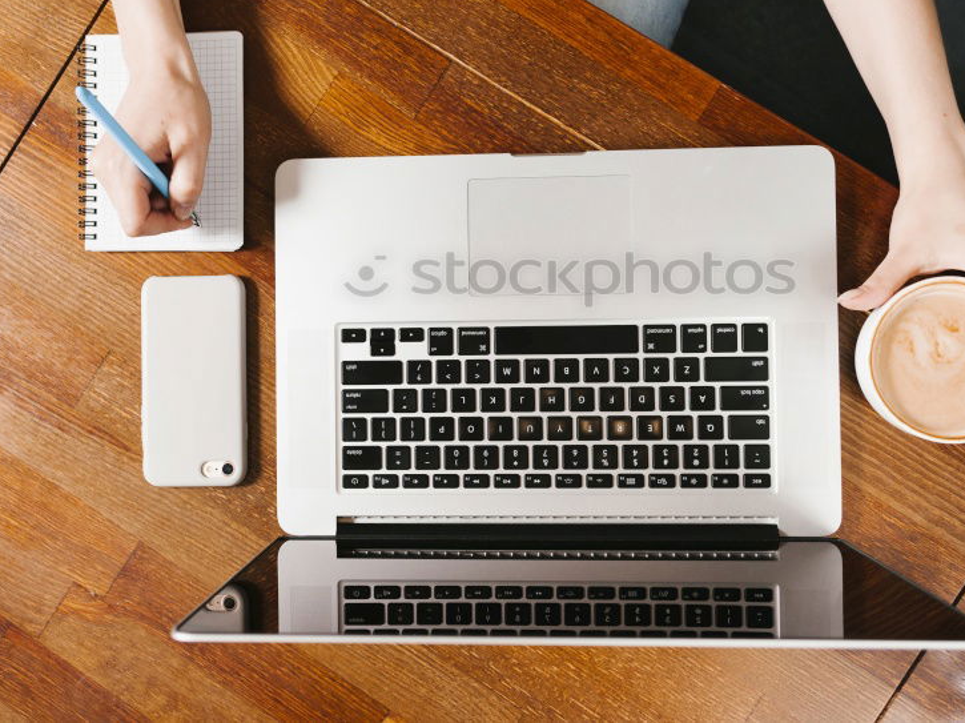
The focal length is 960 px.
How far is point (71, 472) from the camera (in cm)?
65.7
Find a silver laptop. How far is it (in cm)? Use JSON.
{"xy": [561, 406], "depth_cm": 62.0}
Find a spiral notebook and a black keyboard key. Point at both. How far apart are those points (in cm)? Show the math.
Spiral notebook: at (218, 164), depth: about 65.2 cm
Black keyboard key: at (566, 340), depth: about 62.1 cm
Offset in the image plane: about 26.3 cm
Depth offset = 65.2 - 62.1 = 3.1 cm
Total distance = sqrt(offset in the image plane^2 + depth offset^2) = sqrt(26.3^2 + 3.1^2) = 26.5 cm
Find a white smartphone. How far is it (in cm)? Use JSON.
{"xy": [193, 380], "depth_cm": 64.5}
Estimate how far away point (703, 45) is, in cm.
91.9
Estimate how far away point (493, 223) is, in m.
0.637
